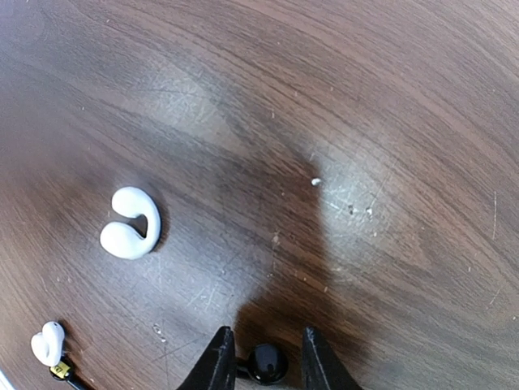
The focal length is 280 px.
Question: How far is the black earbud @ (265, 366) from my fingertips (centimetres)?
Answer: 1.3 cm

